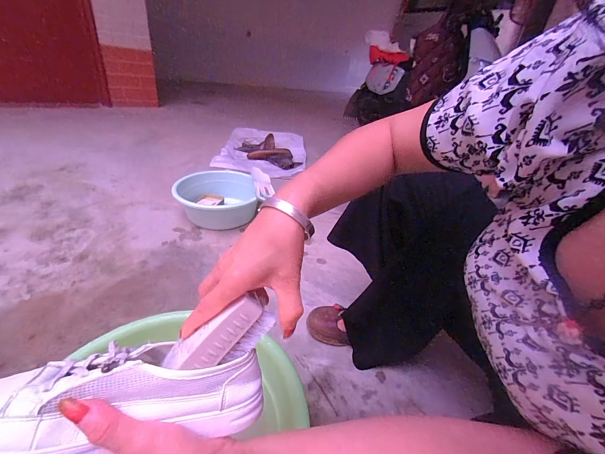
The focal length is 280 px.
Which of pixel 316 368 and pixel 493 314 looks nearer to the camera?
pixel 493 314

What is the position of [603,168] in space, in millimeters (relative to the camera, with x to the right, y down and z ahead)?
(169, -33, 157)

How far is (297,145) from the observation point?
210.7 centimetres

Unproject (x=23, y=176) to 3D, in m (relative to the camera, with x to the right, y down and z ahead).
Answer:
(-1.193, -0.215, 1.186)

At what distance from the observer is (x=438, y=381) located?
56.2cm

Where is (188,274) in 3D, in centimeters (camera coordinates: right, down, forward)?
(-32.8, 13.6, 79.8)

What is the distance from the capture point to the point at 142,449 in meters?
0.19

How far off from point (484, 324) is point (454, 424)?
0.317 ft

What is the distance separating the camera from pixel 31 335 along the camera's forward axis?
590mm

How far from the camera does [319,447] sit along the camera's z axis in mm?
234

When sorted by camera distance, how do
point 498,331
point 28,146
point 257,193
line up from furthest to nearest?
point 28,146
point 257,193
point 498,331

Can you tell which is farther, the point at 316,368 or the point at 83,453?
the point at 316,368

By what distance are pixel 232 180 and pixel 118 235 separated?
0.46m

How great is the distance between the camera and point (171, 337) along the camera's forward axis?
48.4 cm

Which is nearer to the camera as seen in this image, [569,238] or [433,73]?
[569,238]

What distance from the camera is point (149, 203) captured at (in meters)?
1.12

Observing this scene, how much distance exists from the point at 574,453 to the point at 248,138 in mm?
2181

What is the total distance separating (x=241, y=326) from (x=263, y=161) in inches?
58.56

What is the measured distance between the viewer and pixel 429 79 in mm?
2382

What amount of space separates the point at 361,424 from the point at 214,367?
0.14 metres

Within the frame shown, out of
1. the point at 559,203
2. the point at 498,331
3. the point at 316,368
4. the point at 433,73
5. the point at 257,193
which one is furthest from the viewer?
the point at 433,73

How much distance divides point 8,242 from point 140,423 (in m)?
0.96

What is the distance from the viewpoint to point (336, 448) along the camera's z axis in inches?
9.24
